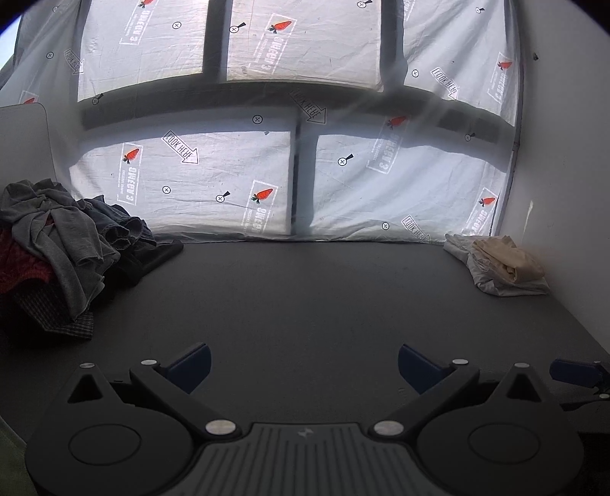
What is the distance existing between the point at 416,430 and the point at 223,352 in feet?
1.566

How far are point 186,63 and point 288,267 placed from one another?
704 millimetres

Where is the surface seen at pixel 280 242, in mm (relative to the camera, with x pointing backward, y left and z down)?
(-927, 76, -116)

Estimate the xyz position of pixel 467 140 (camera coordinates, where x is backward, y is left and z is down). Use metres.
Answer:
(-0.800, -0.577, -0.484)

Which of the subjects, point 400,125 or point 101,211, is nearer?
point 101,211

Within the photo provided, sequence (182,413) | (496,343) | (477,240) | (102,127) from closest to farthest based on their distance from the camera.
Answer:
(182,413), (496,343), (102,127), (477,240)

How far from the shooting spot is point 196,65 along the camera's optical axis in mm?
629

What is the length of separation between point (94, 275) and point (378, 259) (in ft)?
2.535

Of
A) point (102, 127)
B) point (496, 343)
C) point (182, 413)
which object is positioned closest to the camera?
point (182, 413)

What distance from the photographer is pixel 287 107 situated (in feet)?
2.384

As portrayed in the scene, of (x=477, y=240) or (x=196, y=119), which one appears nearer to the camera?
(x=196, y=119)

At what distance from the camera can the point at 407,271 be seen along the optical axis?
80.1cm

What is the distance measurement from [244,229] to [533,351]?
0.928 m

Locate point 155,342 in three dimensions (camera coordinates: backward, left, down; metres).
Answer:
(-0.497, 0.292, 0.126)

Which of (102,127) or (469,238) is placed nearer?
(102,127)

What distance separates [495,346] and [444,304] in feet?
0.587

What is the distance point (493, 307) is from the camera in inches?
25.61

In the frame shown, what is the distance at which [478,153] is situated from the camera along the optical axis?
0.826m

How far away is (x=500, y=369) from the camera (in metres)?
0.463

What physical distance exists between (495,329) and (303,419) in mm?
508

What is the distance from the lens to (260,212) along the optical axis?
90.8 cm

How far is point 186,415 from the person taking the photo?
0.064m

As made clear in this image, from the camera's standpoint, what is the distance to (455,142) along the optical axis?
80.6 cm
